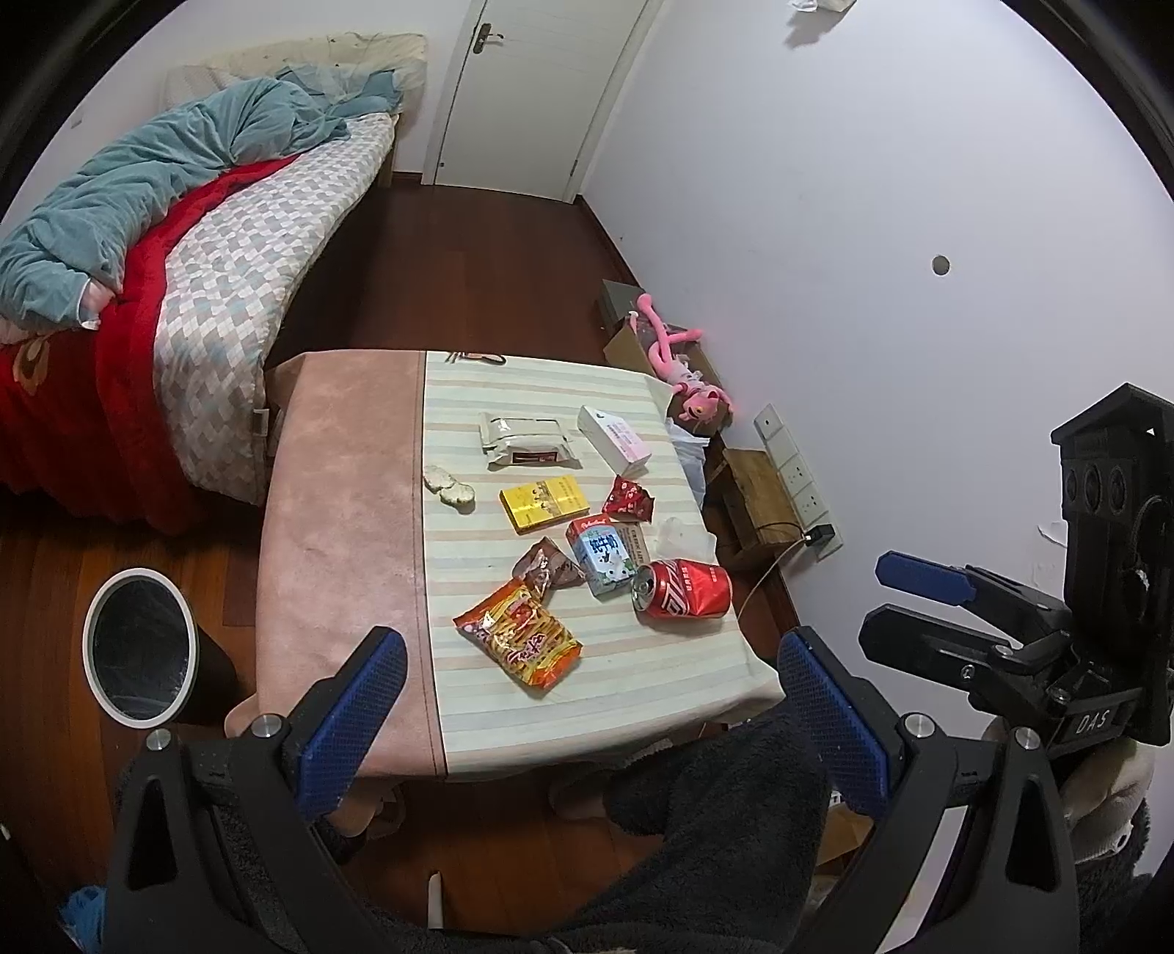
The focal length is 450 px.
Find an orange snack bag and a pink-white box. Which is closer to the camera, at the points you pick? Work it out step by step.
Orange snack bag: at (518, 635), depth: about 38.6 cm
Pink-white box: at (615, 441), depth: about 54.4 cm
Compare the depths: 38.6 < 54.4
Closer: orange snack bag
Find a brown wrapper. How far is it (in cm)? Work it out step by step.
Location: (551, 566)
Edge pixels: (526, 552), (562, 588)
Apparent size = sqrt((562 - 526)^2 + (588 - 552)^2) = 51 px
Physical size: about 5.0 cm
Depth = focal length * physical size / apparent size = 450 * 5.0 / 51 = 44.1 cm
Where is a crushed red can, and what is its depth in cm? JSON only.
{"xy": [683, 591], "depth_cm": 46.0}
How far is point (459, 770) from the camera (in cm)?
30.8
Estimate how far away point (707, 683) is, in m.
0.43
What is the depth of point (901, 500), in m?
0.90
